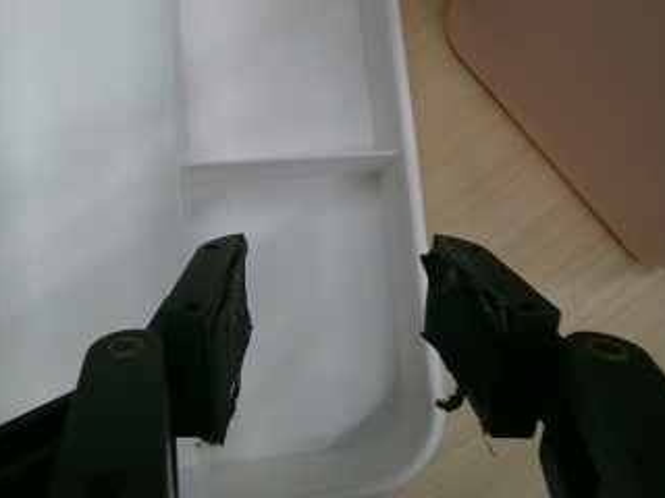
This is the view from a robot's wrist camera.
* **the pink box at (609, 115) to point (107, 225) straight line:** 176 millimetres.
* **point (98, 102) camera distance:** 164 millimetres.
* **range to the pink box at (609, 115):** 150 millimetres.
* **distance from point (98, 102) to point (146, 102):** 18 millimetres.
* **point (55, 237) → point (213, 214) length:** 58 millimetres.
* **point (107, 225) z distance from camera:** 161 millimetres.
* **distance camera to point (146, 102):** 167 millimetres.
